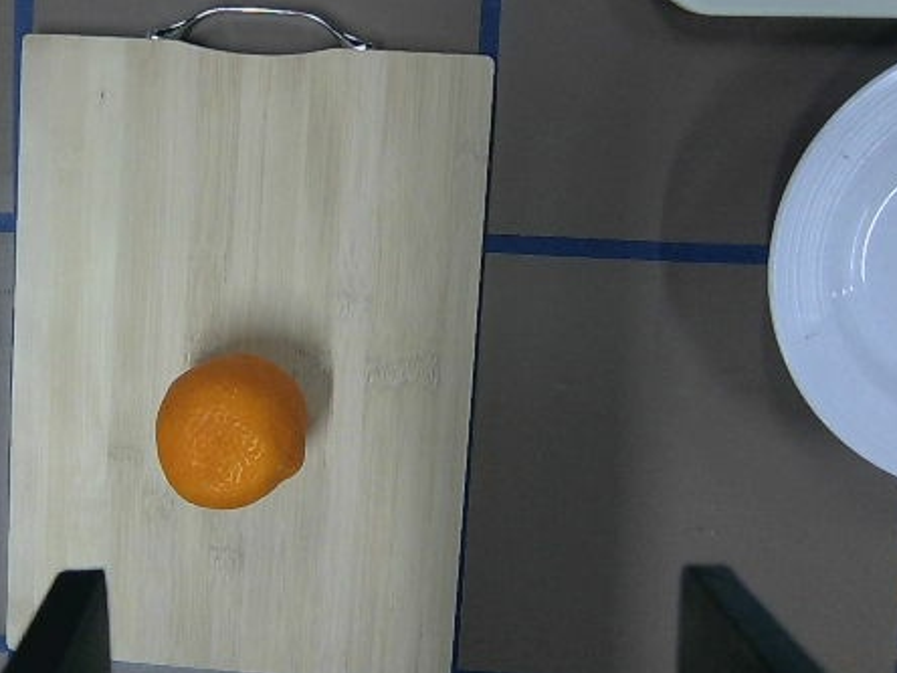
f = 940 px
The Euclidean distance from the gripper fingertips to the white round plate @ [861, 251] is 402 mm.
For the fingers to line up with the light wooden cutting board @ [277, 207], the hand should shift 33 mm left.
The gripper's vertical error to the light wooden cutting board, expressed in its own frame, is 46 mm up.
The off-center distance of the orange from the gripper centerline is 50 mm left.
